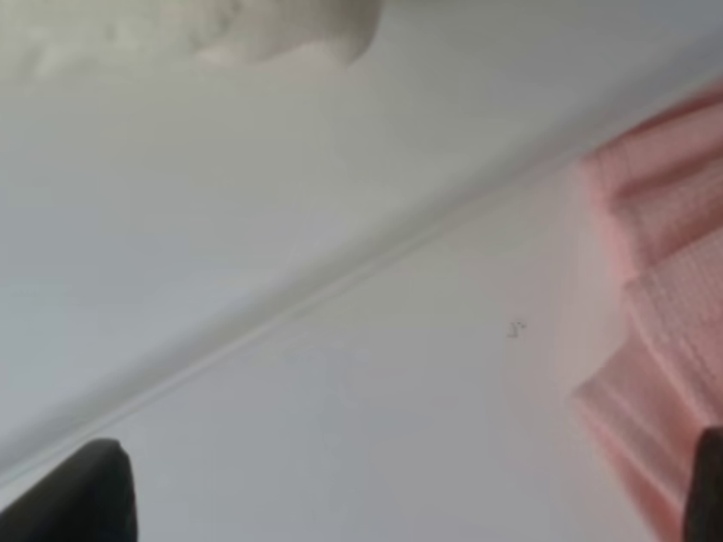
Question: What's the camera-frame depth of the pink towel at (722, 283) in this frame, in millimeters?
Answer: Roughly 206 mm.

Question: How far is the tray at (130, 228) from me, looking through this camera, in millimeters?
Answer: It's roughly 197 mm from the lens.

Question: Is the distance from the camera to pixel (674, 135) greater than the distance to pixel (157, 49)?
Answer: yes

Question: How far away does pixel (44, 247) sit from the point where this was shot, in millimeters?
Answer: Maybe 197 mm.

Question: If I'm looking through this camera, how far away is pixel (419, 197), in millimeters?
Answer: Looks like 201 mm.

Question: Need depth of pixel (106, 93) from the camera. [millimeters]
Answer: That's 188 mm.

